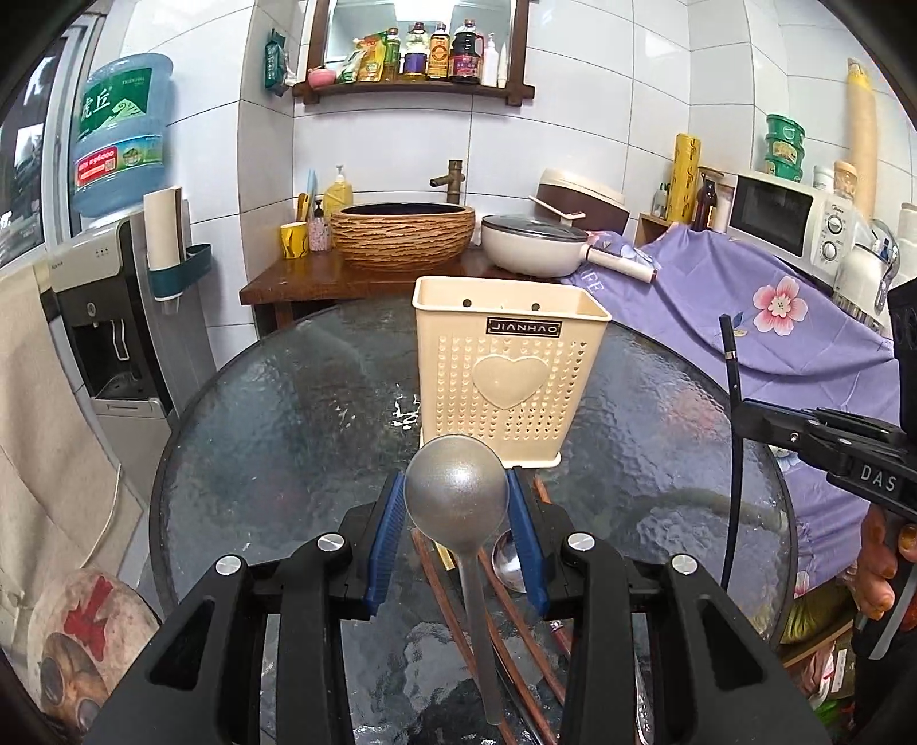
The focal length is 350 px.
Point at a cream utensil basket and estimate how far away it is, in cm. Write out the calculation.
Location: (508, 353)
Endpoints: (419, 366), (586, 380)
Apparent size = √((586 - 419)² + (380 - 366)²) = 168 px
Physical size ≈ 13.0 cm
Distance = focal length · physical size / apparent size = 350 · 13.0 / 168 = 27.1 cm
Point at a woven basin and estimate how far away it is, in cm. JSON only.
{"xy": [393, 234], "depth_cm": 71.8}
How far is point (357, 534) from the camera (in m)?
0.084
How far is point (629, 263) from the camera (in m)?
0.737
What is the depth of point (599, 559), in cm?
7.0
